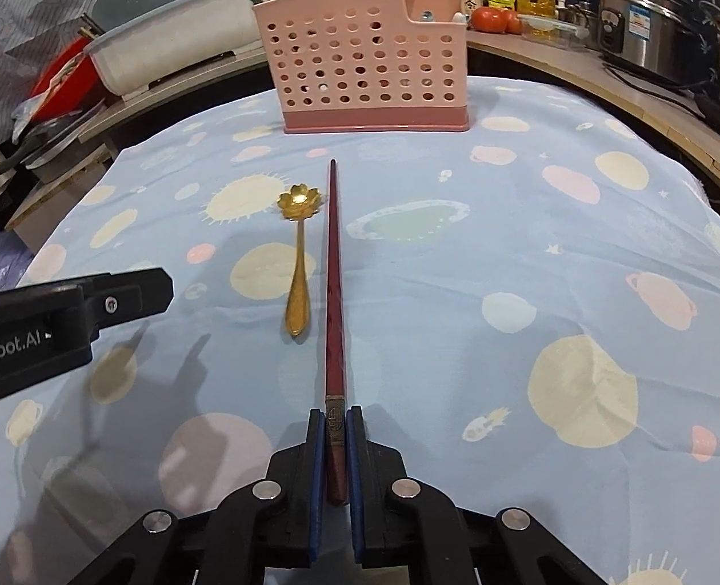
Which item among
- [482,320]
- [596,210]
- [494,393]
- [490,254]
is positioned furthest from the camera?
[596,210]

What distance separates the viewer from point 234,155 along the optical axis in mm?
315

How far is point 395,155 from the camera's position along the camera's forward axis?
265 mm

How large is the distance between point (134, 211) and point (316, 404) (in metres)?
0.27

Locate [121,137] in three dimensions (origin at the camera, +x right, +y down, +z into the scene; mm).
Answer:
(-477, -337, 558)

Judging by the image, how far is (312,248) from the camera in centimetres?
19.7

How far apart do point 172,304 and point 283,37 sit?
0.26 metres

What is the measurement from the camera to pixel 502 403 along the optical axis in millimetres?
122

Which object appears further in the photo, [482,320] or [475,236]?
[475,236]

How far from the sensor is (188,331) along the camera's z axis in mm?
165

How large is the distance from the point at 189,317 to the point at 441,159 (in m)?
0.21

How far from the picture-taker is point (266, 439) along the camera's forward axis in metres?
0.12

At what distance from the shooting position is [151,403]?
0.14 meters

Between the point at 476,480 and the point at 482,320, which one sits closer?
the point at 476,480

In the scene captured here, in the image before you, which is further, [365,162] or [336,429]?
[365,162]

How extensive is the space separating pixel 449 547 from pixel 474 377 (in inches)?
3.29

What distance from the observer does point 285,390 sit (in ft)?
0.45

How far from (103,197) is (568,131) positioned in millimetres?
503

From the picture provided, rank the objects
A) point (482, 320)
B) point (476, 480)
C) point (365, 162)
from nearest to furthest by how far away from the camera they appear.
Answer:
point (476, 480), point (482, 320), point (365, 162)

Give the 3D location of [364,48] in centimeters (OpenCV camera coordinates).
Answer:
(0.8, -21.3, 25.5)

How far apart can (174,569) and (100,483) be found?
4.19 inches

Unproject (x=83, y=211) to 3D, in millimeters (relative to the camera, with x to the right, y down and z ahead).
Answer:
(-307, -103, 304)

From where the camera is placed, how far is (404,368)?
13.7cm
